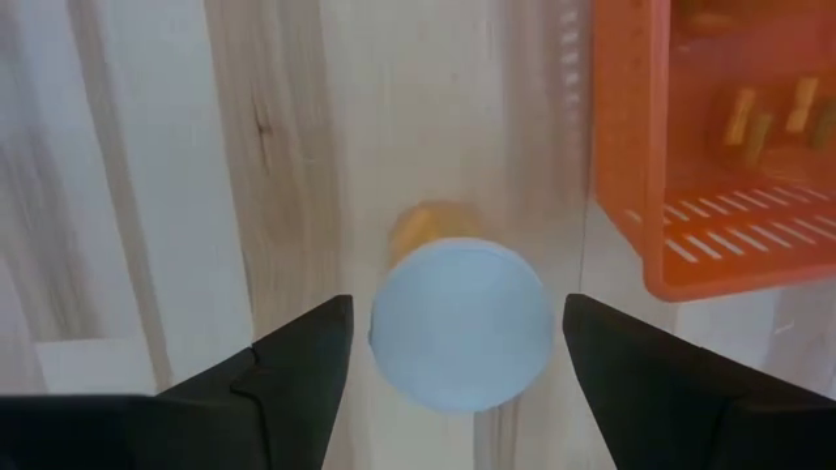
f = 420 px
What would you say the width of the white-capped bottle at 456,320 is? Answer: 43 mm
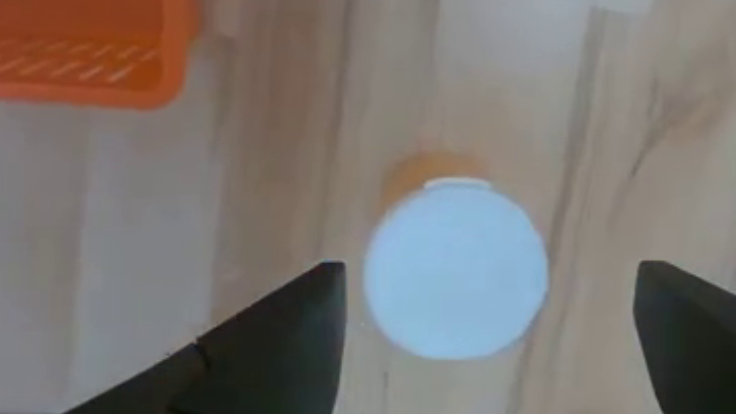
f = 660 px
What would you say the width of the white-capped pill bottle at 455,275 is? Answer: 44 mm
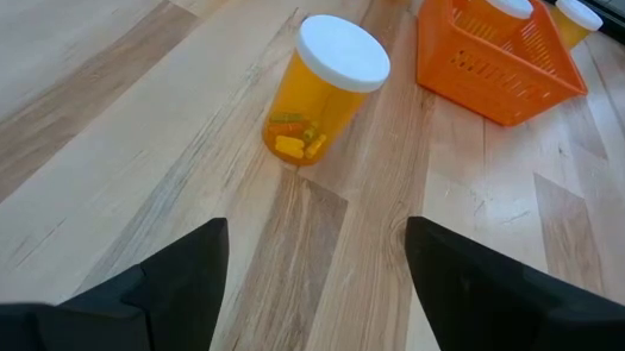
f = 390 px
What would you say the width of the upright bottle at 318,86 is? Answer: 39 mm
